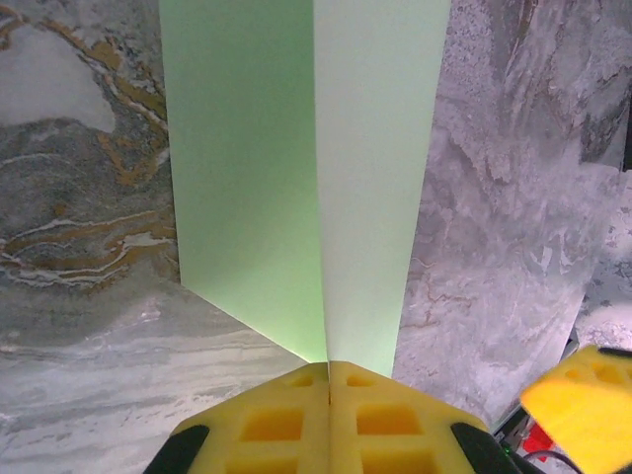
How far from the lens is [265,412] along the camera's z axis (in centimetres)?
7.1

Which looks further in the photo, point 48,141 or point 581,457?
point 581,457

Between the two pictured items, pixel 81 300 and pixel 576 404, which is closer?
pixel 81 300

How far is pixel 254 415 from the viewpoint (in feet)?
0.23

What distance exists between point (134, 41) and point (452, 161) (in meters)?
0.14

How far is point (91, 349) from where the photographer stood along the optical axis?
0.09 meters

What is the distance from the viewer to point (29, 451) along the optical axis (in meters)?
0.09

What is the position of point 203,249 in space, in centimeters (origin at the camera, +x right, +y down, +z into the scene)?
(-2.9, 0.3, 9.6)

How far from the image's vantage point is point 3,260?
0.08 m

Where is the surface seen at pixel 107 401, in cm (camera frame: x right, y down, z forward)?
(-5.6, 4.3, 10.1)

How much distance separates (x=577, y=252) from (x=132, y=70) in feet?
1.49

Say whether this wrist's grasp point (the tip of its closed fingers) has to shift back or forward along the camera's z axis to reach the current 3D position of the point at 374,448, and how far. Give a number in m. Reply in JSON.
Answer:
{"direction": "back", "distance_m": 0.035}

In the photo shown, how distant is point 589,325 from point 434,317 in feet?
1.76

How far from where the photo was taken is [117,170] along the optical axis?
0.280ft

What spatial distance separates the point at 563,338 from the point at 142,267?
56.5cm

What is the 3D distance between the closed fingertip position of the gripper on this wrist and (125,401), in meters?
0.06

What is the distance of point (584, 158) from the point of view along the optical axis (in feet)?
1.04

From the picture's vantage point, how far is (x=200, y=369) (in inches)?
4.69

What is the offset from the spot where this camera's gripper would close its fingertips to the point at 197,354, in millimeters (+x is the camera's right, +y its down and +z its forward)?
(-38, 0, 23)

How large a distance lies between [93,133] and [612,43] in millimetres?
345

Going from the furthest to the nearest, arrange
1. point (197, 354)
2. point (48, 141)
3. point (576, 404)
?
1. point (576, 404)
2. point (197, 354)
3. point (48, 141)

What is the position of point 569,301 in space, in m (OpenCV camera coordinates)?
(0.297, 0.077, 0.459)

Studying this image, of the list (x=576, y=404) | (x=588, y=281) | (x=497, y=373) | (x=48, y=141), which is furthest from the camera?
(x=588, y=281)

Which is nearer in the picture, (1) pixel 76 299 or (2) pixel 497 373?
(1) pixel 76 299

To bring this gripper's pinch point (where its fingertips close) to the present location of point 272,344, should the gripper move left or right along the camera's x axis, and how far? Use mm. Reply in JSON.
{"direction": "left", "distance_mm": 19}

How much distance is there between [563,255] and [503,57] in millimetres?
264

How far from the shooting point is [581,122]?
11.22 inches
